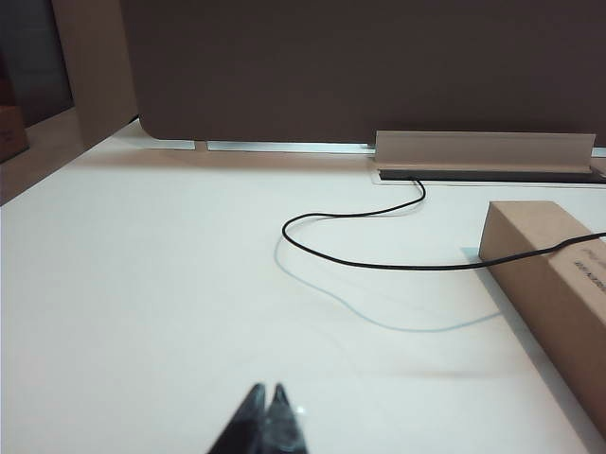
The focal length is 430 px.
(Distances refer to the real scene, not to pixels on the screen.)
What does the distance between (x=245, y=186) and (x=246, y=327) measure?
31.9 centimetres

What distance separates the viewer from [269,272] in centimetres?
43.4

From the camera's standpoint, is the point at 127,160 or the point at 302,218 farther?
the point at 127,160

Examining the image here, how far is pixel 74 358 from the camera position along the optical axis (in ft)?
1.070

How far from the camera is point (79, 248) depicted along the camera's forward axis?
0.472 m

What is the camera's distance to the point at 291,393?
0.299 metres

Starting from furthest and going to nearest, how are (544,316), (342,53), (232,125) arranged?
1. (232,125)
2. (342,53)
3. (544,316)

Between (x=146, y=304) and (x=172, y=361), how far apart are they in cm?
8.2

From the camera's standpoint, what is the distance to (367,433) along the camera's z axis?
0.272 metres

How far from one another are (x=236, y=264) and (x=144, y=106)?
18.23 inches

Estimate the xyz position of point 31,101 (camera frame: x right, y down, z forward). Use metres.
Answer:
(-2.235, -1.014, 3.450)

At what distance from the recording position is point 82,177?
664 mm

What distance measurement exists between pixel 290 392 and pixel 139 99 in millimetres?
643

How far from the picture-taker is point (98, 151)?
30.65 inches

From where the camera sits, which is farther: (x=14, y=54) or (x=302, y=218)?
(x=14, y=54)

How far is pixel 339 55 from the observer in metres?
0.703

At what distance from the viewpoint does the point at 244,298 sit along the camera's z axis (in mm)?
396

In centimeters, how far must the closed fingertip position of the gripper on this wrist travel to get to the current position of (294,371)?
23.2

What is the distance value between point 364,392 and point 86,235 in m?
0.373

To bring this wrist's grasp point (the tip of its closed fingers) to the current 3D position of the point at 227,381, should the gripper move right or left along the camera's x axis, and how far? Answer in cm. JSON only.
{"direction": "left", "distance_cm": 5.0}

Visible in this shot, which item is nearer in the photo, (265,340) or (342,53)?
(265,340)

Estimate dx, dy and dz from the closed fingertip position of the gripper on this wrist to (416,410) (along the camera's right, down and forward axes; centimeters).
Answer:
(7.9, 8.4, 19.3)

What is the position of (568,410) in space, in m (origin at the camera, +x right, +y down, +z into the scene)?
(0.172, 0.123, 0.289)

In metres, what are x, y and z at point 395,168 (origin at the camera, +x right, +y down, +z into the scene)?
(0.142, -0.100, 0.726)

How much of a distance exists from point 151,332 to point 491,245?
33.2 cm

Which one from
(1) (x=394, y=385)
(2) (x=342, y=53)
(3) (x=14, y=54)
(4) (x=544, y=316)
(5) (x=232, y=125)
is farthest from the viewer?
(3) (x=14, y=54)

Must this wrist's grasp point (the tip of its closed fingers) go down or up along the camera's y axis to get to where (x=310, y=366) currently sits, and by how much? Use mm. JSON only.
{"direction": "down", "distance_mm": 66}
